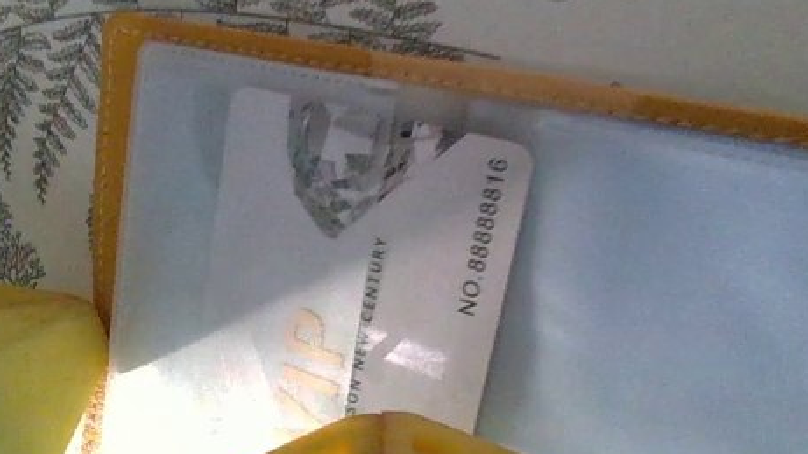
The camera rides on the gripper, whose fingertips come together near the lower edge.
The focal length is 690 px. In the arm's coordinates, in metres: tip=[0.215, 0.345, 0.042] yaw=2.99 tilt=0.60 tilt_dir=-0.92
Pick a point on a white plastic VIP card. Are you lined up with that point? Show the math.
White plastic VIP card: pixel (368, 270)
Where the gripper would land if it went straight down: (435, 403)
Offset right in the image: about -0.010 m
Offset up in the image: about 0.022 m
Image right, in the arm's axes = (cos(yaw), sin(yaw)) = (cos(2.99), sin(2.99)) = (-0.989, 0.151)
Image up, in the arm's axes = (-sin(yaw), cos(yaw)) = (-0.151, -0.989)
Move = offset right * image right + offset up * image up = -0.010 * (-0.989, 0.151) + 0.022 * (-0.151, -0.989) = (0.007, -0.023) m
Target = tip + move = (0.215, 0.345) + (0.007, -0.023) = (0.222, 0.322) m
Distance to move = sqrt(0.007^2 + (-0.023)^2) = 0.024 m
Lined up (within 0.02 m)? 0.024 >= 0.02, so no
